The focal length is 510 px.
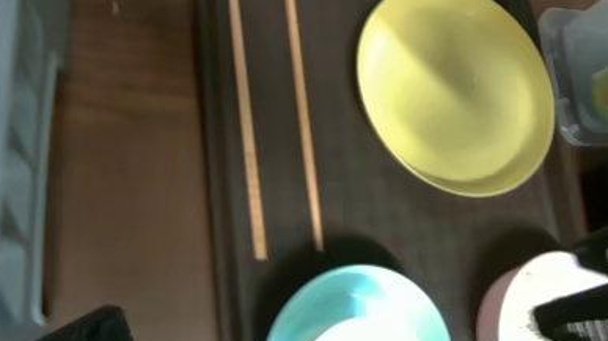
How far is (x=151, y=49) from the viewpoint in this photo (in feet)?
1.196

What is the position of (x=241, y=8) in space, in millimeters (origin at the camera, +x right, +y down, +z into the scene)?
(-46, -121, 387)

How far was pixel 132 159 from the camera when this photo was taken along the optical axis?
344mm

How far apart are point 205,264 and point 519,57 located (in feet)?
1.041

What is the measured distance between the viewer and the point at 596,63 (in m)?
0.455

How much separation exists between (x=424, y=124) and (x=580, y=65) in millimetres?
189

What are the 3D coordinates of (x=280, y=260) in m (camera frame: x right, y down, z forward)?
(-0.015, 0.060, 0.350)

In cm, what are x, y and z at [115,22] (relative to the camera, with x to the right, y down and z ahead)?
(-12.7, -10.1, 36.3)

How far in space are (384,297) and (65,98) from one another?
23.9 cm

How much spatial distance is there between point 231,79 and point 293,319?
0.571 ft

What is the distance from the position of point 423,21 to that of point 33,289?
13.29 inches

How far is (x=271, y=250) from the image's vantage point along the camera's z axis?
35.1 cm

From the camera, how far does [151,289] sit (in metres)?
0.329

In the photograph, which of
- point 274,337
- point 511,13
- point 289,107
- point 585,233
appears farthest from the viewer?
point 511,13

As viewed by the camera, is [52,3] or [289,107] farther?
[289,107]

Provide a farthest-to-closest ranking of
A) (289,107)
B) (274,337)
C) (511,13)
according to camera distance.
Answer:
(511,13) > (289,107) > (274,337)

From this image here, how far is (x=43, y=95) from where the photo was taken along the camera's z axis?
291 mm

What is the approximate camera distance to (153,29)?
0.368m

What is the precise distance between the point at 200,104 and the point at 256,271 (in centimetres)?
12.1

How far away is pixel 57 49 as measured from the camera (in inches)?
12.82

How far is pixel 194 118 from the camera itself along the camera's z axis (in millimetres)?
361

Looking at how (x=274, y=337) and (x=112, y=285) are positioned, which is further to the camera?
(x=112, y=285)

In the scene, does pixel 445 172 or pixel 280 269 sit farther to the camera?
pixel 445 172
